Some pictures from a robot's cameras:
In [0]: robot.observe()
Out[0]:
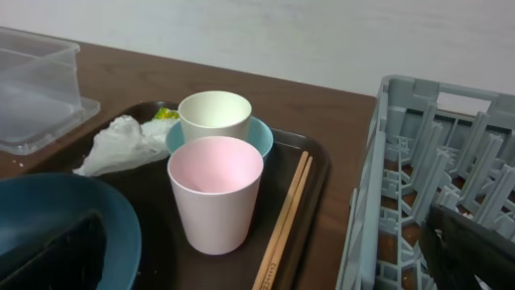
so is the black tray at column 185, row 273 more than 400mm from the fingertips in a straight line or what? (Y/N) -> N
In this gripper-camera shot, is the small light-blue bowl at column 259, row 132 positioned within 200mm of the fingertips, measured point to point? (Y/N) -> N
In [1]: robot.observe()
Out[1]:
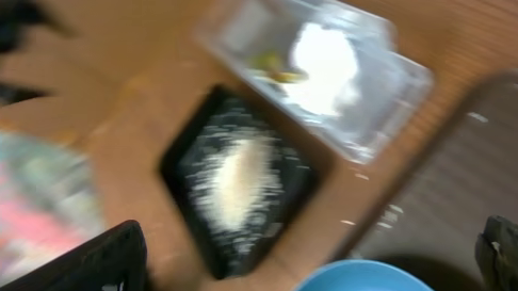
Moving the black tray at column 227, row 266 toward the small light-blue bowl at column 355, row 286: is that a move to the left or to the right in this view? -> right
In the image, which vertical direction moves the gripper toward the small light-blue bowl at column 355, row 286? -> down
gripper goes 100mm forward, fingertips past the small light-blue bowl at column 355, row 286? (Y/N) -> N
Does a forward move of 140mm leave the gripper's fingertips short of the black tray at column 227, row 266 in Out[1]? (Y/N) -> Y
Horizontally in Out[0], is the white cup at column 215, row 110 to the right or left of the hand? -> left
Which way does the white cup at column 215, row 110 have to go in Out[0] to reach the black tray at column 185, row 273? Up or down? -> down
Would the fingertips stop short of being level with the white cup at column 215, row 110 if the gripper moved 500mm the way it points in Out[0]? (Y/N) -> N
